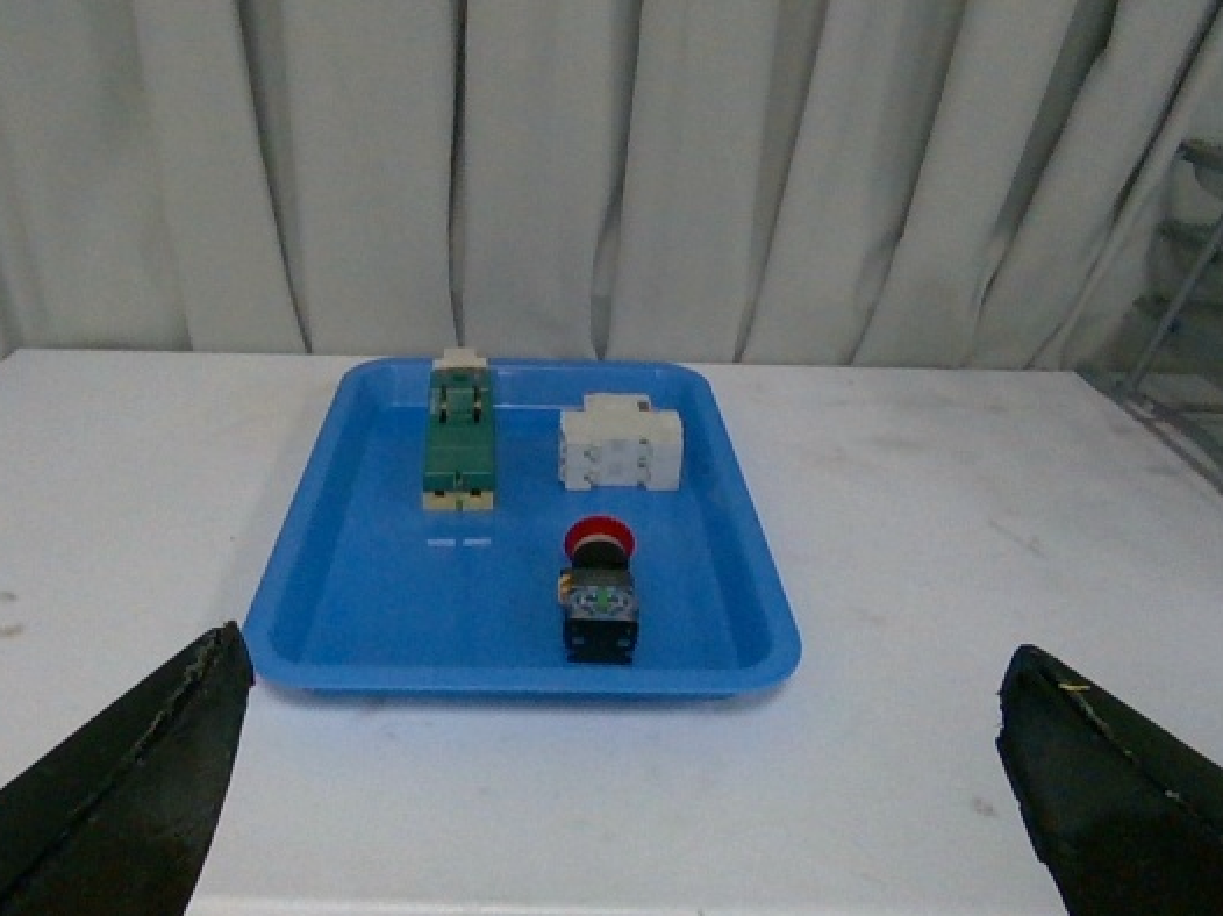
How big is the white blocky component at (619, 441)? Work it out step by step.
Actual span ~ 7.5 cm
Edge pixels: (561, 441), (682, 441)
Span in pixels = 682 - 561 = 121 px
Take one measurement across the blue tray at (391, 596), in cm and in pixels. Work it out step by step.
Actual span ~ 25.9 cm
Edge pixels: (283, 525), (760, 531)
Span in pixels = sqrt((760 - 283)**2 + (531 - 525)**2) = 477 px
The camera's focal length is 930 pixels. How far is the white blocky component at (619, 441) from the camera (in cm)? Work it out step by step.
Distance = focal length * actual span / span in pixels = 930 * 7.5 / 121 = 57.6 cm
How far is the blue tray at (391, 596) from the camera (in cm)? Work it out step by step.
Distance = focal length * actual span / span in pixels = 930 * 25.9 / 477 = 50.5 cm
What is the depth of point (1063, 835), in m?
0.089
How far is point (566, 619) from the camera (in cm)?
45.1
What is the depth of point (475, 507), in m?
0.565
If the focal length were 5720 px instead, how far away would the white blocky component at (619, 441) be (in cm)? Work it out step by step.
Distance = focal length * actual span / span in pixels = 5720 * 7.5 / 121 = 354.5 cm
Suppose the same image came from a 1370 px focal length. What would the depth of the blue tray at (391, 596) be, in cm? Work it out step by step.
Distance = focal length * actual span / span in pixels = 1370 * 25.9 / 477 = 74.4 cm
